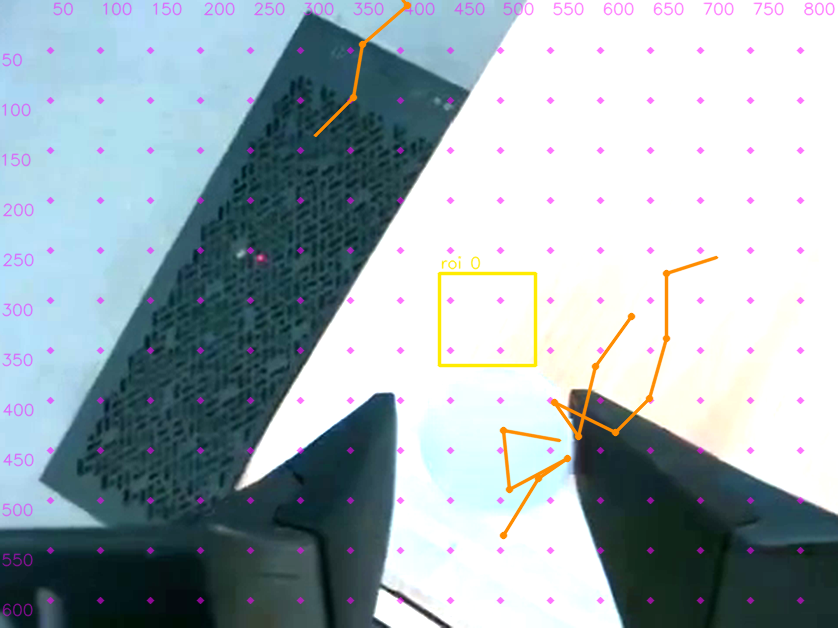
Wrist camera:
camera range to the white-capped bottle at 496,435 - 9.3 centimeters
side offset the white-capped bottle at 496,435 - right 0.1 centimeters
